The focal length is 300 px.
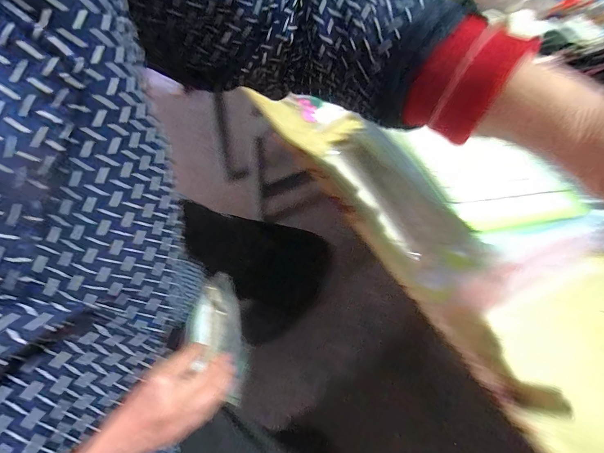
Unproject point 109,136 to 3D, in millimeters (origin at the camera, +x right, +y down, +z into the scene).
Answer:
(-100, -47, 157)

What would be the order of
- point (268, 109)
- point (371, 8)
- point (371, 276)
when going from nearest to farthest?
point (371, 8) → point (268, 109) → point (371, 276)

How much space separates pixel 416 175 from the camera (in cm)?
30.6

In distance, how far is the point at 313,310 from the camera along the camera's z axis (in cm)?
103.0

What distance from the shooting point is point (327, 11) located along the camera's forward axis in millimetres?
222

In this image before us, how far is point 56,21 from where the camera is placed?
131 millimetres

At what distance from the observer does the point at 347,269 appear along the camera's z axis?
1.050 meters

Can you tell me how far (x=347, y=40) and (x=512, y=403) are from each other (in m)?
0.310

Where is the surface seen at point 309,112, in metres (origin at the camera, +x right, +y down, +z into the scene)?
(0.011, -0.166, 0.440)

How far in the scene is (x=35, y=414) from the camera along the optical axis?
164mm

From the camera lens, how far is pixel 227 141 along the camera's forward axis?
1.048 metres

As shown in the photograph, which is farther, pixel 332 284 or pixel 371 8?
pixel 332 284

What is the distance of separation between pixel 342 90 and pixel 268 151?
807 mm

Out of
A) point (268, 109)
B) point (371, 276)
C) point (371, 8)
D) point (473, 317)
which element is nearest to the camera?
point (371, 8)

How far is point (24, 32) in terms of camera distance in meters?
0.126

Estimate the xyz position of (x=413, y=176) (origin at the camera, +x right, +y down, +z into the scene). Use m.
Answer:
(0.114, -0.051, 0.311)

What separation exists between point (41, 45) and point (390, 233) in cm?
29.5

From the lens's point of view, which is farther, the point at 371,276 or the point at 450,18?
the point at 371,276

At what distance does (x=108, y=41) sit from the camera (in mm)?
146

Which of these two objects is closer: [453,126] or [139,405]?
[453,126]

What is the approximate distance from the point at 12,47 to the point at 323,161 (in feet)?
0.972

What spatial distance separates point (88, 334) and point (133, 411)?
136 millimetres

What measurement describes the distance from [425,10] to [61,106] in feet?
0.718
